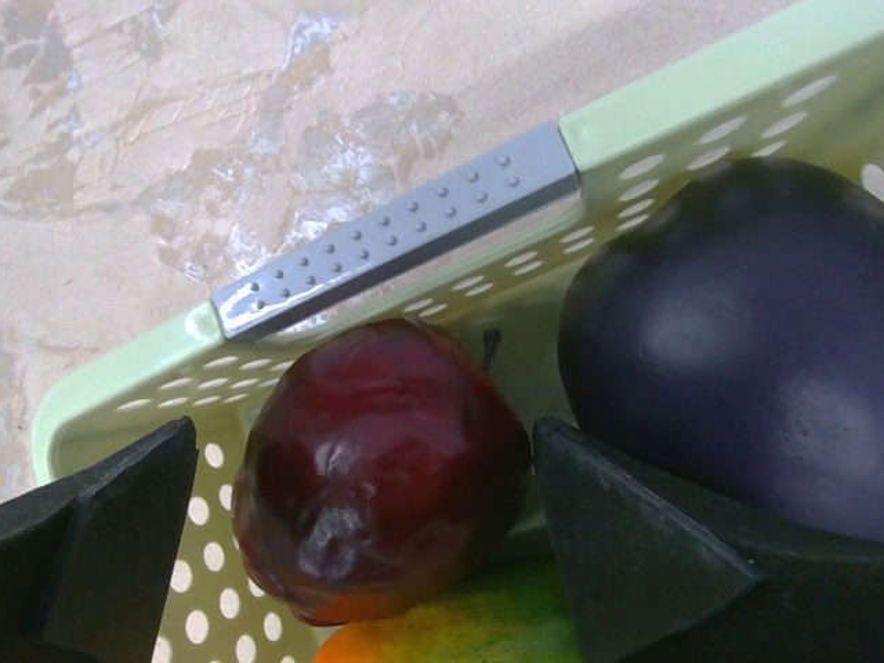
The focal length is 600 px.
[request] How far into the scene is the pale green basket @ <120, 415>, counting from the camera (m)? Reply in plain English.
[reply] Looks like 0.158 m.
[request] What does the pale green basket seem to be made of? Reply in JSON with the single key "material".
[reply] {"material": "plastic"}
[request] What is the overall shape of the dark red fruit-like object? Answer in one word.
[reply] Round
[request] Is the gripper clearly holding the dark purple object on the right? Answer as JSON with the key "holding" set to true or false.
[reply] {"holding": false}
